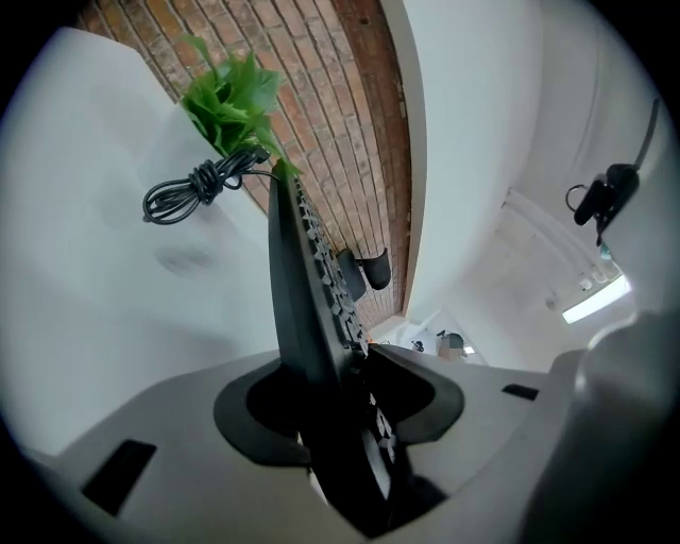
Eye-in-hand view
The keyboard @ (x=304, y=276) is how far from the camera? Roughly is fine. about 10 cm
